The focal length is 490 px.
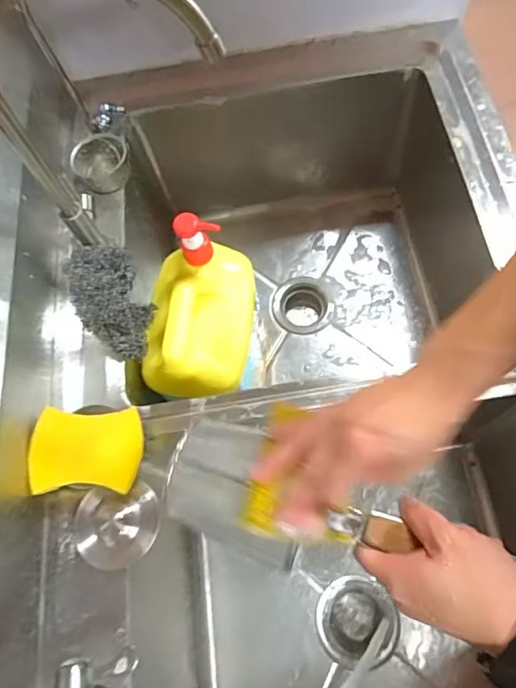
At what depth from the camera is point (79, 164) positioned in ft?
2.250

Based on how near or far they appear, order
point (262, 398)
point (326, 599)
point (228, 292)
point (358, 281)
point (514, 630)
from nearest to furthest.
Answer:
1. point (514, 630)
2. point (262, 398)
3. point (228, 292)
4. point (326, 599)
5. point (358, 281)

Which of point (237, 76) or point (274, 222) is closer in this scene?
point (237, 76)

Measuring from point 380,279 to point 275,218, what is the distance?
0.762 ft

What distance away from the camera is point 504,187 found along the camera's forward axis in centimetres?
60.2

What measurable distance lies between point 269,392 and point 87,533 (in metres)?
0.230

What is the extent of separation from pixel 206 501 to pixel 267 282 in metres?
0.513

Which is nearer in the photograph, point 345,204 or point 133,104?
point 133,104

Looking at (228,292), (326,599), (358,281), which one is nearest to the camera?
(228,292)

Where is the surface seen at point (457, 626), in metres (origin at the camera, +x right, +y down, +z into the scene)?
(0.130, 0.182, 0.316)

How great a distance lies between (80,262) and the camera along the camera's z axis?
58.7 centimetres

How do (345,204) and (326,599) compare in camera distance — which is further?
(345,204)

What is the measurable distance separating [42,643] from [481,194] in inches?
27.25

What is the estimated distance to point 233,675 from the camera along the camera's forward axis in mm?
694

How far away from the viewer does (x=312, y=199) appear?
949 mm

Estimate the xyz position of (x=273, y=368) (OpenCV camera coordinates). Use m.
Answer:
(0.028, 0.039, 0.828)

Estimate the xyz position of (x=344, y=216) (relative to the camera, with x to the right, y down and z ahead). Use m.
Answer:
(0.169, -0.248, 0.929)

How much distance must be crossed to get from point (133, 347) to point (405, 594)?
0.379 m

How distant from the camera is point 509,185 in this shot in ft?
1.979

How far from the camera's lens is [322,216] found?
928 mm

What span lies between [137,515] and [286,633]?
1.120ft

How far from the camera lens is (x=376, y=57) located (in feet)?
2.301

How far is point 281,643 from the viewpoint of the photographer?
0.702 m
